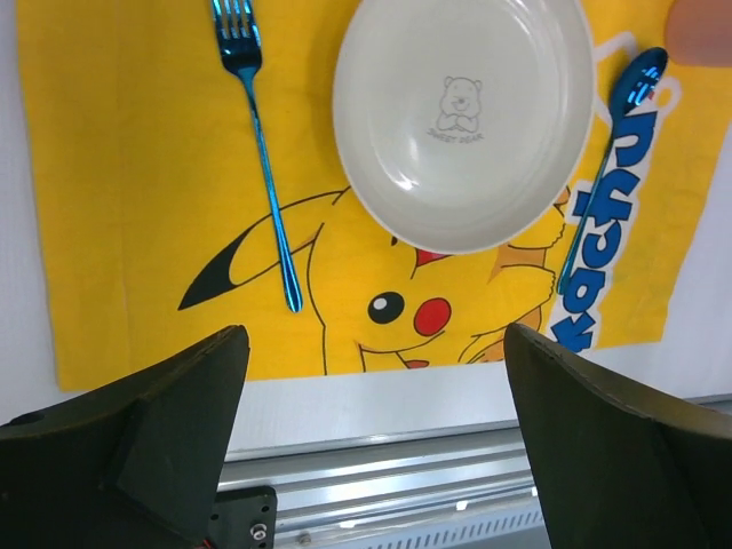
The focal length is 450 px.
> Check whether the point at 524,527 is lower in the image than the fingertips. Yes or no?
Yes
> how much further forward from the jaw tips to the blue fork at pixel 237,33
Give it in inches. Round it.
Around 7 in
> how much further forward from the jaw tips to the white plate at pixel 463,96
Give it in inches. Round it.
Around 9 in
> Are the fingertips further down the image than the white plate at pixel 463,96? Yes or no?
Yes
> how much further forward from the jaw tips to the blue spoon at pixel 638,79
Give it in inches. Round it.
Around 10 in
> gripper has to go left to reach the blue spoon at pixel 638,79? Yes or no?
No
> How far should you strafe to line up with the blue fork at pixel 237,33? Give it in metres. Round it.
0.08 m left
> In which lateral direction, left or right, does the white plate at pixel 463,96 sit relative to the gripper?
Right
